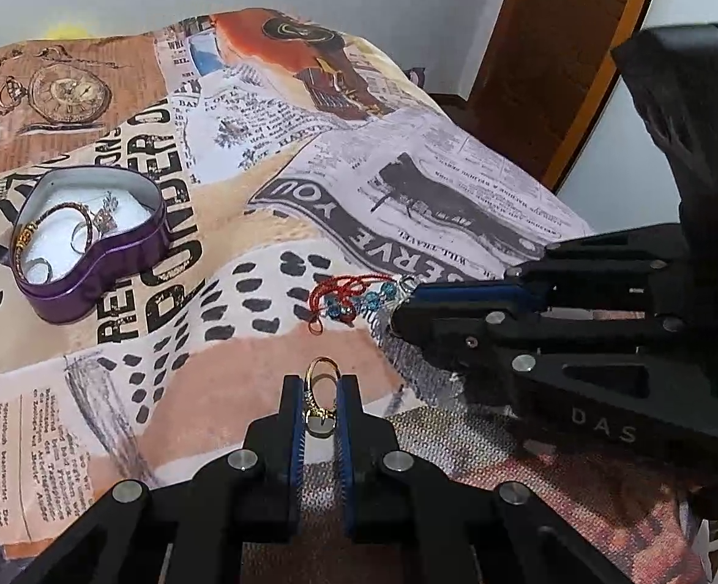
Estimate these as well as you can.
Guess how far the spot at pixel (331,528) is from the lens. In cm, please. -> ~9.5 centimeters
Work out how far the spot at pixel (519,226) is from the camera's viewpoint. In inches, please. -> ~10.8 inches
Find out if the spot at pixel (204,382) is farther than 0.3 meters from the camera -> no
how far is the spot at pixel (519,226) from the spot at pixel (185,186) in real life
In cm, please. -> ~25.1 centimeters
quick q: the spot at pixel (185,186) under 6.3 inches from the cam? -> no
